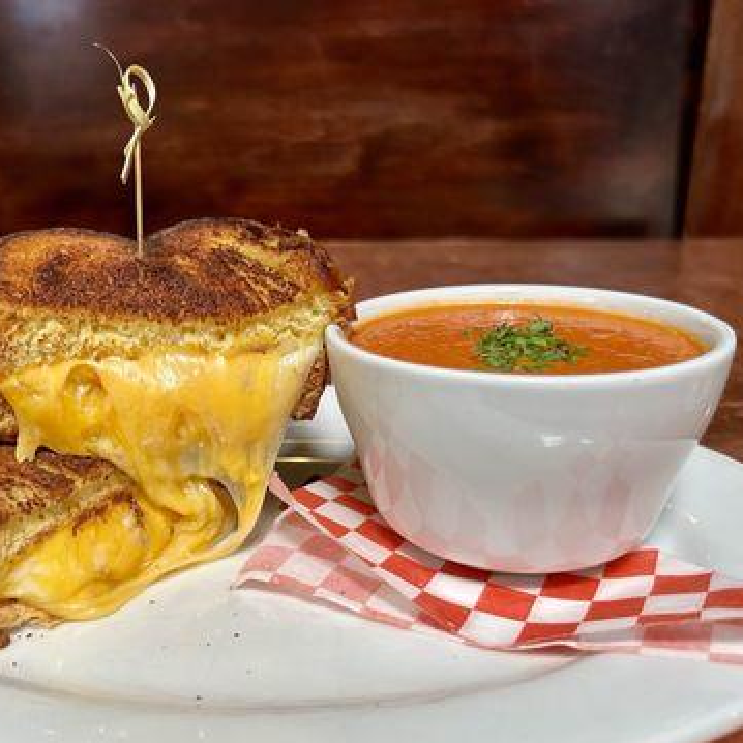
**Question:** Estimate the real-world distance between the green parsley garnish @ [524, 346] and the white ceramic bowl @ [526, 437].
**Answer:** 3.6 cm.

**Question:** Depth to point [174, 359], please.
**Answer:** 44.4 cm.

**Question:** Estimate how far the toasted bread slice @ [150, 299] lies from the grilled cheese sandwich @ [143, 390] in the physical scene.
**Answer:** 2.6 cm.

